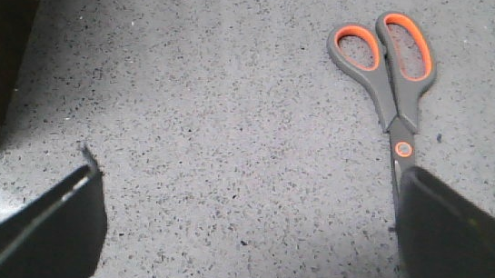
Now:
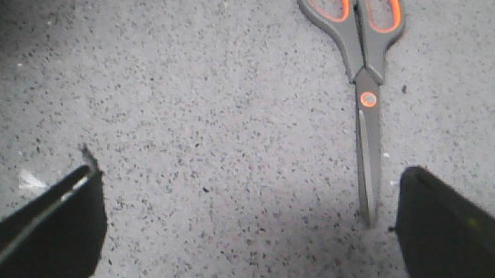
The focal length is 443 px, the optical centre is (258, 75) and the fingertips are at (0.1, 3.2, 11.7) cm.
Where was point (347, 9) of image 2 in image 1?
[377, 58]
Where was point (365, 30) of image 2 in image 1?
[397, 78]
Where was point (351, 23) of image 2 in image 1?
[382, 71]
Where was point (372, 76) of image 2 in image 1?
[406, 125]
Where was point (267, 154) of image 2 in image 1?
[303, 206]
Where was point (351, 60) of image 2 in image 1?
[384, 109]
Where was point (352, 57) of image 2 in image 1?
[385, 106]
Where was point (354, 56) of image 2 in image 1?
[387, 105]
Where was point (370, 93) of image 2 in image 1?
[404, 142]
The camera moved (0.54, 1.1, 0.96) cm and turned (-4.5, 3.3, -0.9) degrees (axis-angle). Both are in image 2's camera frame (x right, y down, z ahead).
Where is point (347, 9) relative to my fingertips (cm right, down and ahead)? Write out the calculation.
Match in image 1: (377, 58)
Lens distortion: small
With the camera's turn undone = (377, 58) rotated by (4.5, -3.3, 0.9) degrees = (351, 25)
Disparity in y = 25 - 9 = 16 px
Pixels from centre = 25 - 75 = -50 px
Depth = (focal length * move down - pixels from centre * move ahead) / disparity = (443 * 1.1 - (-50) * 0.96) / 16 = (487.3 - (-48)) / 16 = 535.3 / 16 = 33.5 cm
Right of the camera = (x - centre x) * depth / focal length = (347 - 258) * 33.5 / 443 = 6.7 cm
Down from the camera = (y - centre y) * depth / focal length = (9 - 75) * 33.5 / 443 = -5.0 cm
From the fingertips = (right, down, depth) - fingertips = (6.7, -5.0, 33.5) - (0.1, 3.2, 11.7) = (6.6, -8.2, 21.8) cm
Between the fingers? no
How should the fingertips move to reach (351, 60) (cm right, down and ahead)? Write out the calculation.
Match in image 1: (384, 109)
Lens distortion: small
With the camera's turn undone = (384, 109) rotated by (4.5, -3.3, 0.9) degrees = (356, 76)
Disparity in y = 76 - 60 = 16 px
Pixels from centre = 76 - 75 = 1 px
Depth = (focal length * move down - pixels from centre * move ahead) / disparity = (443 * 1.1 - 1 * 0.96) / 16 = (487.3 - 0.96) / 16 = 486.34 / 16 = 30.4 cm
Right of the camera = (x - centre x) * depth / focal length = (351 - 258) * 30.4 / 443 = 6.4 cm
Down from the camera = (y - centre y) * depth / focal length = (60 - 75) * 30.4 / 443 = -1.0 cm
From the fingertips = (right, down, depth) - fingertips = (6.4, -1.0, 30.4) - (0.1, 3.2, 11.7) = (6.3, -4.2, 18.7) cm
Between the fingers? no
